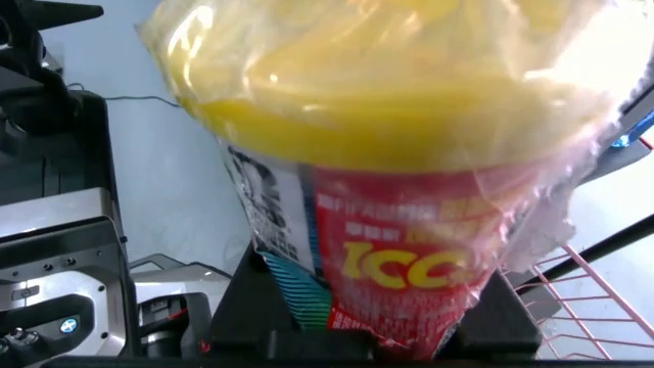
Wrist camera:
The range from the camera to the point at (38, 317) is 38.4 cm.
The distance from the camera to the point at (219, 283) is 80.8 cm.
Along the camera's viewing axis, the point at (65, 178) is 45.3 cm out.
